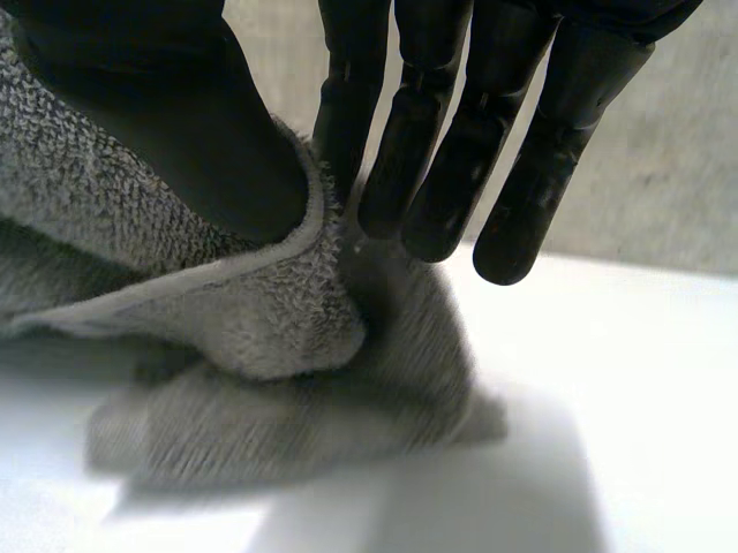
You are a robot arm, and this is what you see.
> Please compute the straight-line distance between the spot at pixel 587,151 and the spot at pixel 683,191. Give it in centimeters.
About 11.9 centimetres.
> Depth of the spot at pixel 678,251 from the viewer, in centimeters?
About 55.4 centimetres.
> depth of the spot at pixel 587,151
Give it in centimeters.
About 55.7 centimetres.
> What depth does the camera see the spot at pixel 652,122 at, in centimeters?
About 52.9 centimetres.
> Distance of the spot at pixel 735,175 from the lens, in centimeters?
About 51.7 centimetres.
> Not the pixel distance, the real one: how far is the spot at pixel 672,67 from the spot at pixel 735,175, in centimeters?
About 14.4 centimetres.
